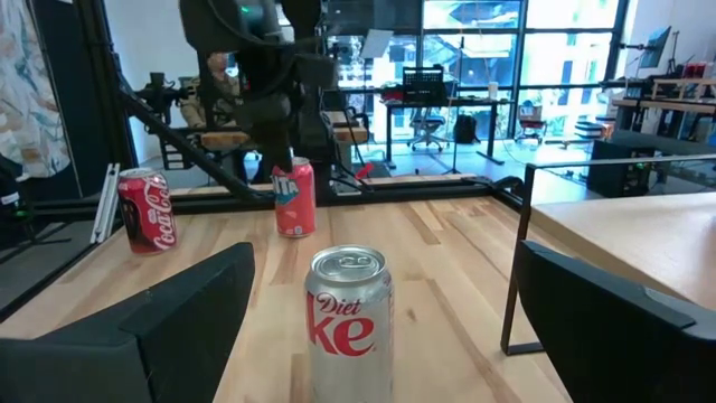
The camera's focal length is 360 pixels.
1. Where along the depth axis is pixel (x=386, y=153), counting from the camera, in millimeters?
I'd say 3626 mm.
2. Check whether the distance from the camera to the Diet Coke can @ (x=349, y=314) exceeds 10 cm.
Yes.
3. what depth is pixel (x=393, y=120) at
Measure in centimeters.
374.6 cm from the camera.
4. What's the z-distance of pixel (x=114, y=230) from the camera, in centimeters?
That's 64.6 cm.
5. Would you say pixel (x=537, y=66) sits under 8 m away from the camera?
Yes.
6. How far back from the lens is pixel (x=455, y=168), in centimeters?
That's 320.7 cm.
